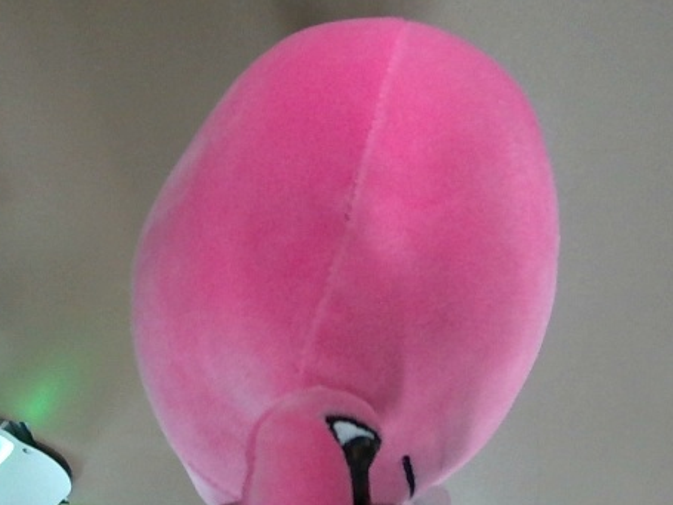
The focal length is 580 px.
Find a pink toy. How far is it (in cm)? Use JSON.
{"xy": [348, 253], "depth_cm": 14.7}
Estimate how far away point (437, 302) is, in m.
0.153
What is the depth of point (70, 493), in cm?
84.8
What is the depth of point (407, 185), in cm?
15.7
